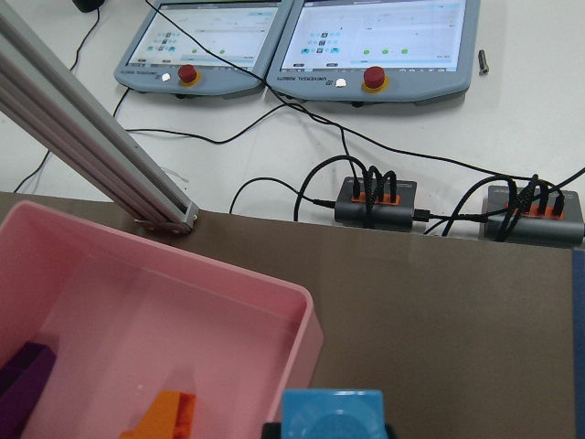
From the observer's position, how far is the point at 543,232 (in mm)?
448

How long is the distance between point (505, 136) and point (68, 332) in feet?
1.879

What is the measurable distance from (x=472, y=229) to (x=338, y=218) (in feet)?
0.520

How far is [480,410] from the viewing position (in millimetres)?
329

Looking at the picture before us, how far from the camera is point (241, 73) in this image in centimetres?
68.1

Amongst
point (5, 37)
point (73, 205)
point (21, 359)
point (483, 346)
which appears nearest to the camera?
point (5, 37)

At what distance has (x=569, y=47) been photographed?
58.5 centimetres

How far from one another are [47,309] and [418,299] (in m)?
0.394

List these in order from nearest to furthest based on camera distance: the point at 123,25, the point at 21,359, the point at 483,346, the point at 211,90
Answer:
the point at 483,346 → the point at 21,359 → the point at 211,90 → the point at 123,25

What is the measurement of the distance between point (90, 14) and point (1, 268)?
0.761m

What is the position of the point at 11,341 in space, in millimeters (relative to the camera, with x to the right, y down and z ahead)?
(-293, 128, 436)

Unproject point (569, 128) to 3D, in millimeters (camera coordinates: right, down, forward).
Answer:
(347, -113, 531)

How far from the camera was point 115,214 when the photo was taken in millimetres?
511

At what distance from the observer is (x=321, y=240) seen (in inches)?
16.86

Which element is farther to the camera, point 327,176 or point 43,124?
point 327,176

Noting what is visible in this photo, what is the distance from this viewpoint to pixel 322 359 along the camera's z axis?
14.76 inches

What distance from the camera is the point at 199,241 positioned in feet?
1.513

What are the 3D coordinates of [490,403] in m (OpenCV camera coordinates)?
(0.153, 0.145, 0.329)

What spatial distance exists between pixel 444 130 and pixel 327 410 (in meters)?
0.517

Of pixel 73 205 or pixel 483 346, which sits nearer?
pixel 483 346

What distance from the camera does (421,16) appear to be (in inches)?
25.16

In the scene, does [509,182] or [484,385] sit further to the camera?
[509,182]

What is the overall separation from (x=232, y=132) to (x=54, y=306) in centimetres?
35.4
